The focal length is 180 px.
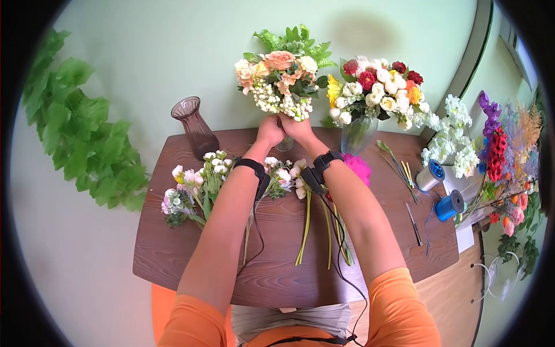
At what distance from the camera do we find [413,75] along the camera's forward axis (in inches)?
10.87

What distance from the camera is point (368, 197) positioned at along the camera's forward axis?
0.276 m

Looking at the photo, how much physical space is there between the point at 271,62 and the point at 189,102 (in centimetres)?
29.4

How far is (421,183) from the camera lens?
51.5 centimetres

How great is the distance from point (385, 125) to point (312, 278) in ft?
2.101

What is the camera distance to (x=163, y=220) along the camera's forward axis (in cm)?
46.9

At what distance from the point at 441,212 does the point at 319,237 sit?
0.493m

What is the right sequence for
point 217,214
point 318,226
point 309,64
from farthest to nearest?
point 318,226 > point 309,64 > point 217,214

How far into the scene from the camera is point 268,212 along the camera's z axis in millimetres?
487

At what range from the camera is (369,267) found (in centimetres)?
22.8

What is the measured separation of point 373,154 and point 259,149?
42.6 centimetres

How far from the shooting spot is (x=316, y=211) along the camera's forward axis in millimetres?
481

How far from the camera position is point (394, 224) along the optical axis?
46.0cm

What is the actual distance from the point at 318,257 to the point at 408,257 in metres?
0.297

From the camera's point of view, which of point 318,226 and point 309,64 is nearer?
point 309,64

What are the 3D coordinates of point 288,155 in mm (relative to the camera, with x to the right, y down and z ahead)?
(21, -52, 578)

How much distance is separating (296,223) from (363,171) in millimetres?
241

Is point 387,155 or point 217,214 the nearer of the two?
point 217,214

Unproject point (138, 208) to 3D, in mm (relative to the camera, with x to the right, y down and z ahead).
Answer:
(-572, 145, 523)

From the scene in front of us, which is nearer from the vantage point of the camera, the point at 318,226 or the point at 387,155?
the point at 318,226

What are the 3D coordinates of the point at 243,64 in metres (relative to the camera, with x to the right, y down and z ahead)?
(-0.093, -0.254, 0.357)

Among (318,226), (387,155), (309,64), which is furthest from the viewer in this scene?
(387,155)

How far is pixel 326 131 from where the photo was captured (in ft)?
2.240
